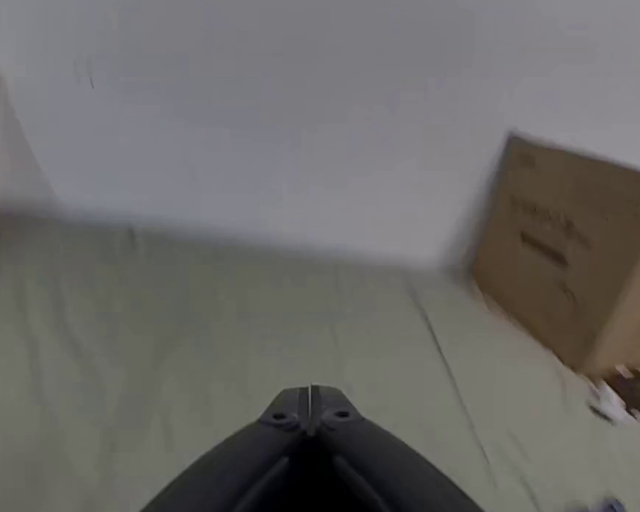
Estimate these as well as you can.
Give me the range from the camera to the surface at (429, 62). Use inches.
That's 42.3 inches.
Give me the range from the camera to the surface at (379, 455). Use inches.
That's 3.0 inches.
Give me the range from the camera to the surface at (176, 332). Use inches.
That's 25.8 inches.
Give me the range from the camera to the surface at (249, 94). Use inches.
That's 39.6 inches.
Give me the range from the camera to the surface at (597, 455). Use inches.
That's 22.8 inches.
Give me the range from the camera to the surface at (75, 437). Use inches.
That's 15.8 inches.
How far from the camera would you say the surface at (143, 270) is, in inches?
Looks like 32.5 inches.
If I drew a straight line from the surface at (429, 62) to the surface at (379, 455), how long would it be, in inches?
About 47.1 inches.
